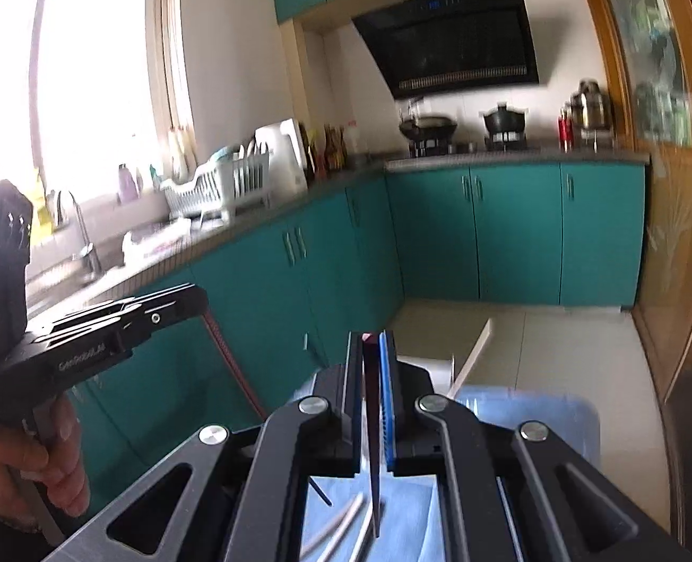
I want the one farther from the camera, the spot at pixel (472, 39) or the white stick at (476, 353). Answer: The spot at pixel (472, 39)
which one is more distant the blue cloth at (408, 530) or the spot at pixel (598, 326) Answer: The spot at pixel (598, 326)
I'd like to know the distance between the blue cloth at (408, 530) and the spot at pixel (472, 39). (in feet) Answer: 6.2 ft
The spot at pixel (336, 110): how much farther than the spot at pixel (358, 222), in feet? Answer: 2.0 ft
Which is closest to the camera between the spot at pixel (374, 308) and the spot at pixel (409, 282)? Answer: The spot at pixel (374, 308)
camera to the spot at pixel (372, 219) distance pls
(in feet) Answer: 4.7 ft
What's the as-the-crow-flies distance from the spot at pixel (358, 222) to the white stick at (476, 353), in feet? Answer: 3.6 ft
